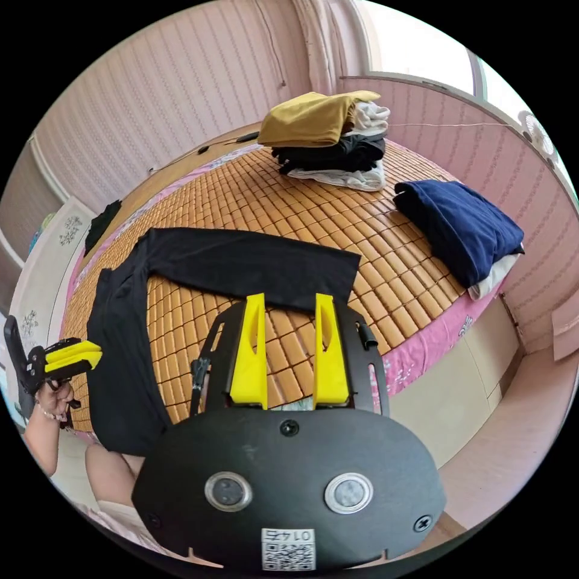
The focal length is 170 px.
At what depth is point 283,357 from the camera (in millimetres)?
179

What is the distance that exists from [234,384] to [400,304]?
195mm

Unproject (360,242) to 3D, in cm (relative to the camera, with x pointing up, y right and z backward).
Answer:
(7.6, 10.1, -22.5)

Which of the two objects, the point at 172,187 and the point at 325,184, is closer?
the point at 325,184

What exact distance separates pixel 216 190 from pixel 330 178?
12.12 inches

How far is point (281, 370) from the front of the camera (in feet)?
0.572

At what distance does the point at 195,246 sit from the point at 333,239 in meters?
0.242

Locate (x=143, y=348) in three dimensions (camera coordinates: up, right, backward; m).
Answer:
(-0.086, -0.240, -0.207)

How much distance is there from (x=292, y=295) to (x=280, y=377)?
0.317ft

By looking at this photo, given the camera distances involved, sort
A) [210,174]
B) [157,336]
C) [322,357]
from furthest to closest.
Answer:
[210,174] → [157,336] → [322,357]

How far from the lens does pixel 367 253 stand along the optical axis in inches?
8.47

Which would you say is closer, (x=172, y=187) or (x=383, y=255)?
(x=383, y=255)

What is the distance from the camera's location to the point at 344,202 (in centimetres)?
26.9

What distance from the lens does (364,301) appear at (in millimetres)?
188

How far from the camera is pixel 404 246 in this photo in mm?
208

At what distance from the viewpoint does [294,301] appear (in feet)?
0.666

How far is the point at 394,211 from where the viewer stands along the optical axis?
0.790 ft

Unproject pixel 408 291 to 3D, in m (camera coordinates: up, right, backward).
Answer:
(0.006, 0.147, -0.182)

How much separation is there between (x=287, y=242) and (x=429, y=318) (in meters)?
0.218

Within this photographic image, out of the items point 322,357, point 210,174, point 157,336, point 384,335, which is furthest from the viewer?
point 210,174

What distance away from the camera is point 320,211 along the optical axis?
0.267m

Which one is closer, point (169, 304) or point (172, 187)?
point (169, 304)

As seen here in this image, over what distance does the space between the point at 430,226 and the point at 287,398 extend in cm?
30.0
